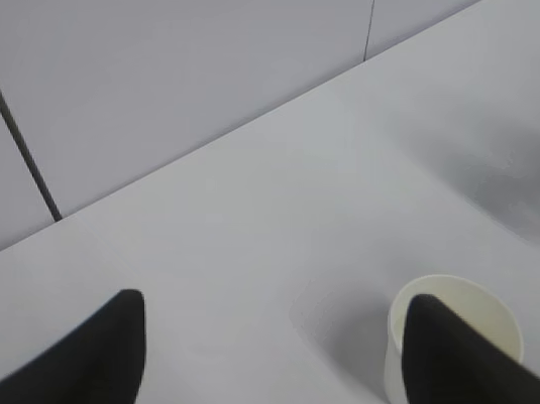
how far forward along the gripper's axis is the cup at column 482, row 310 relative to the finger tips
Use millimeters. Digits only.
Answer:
157
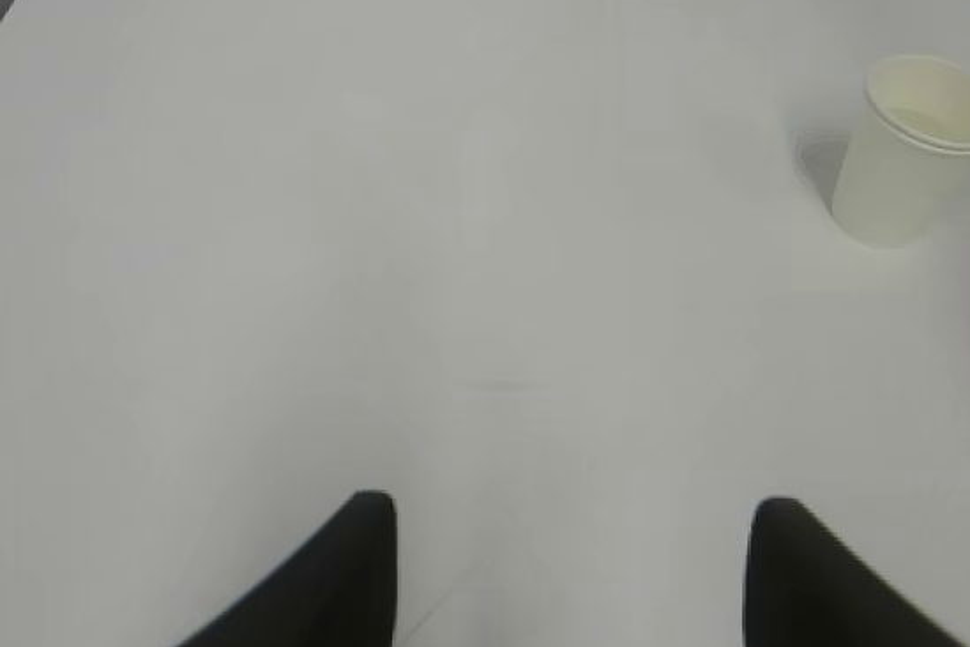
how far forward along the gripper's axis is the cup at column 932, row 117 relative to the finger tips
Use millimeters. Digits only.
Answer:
389
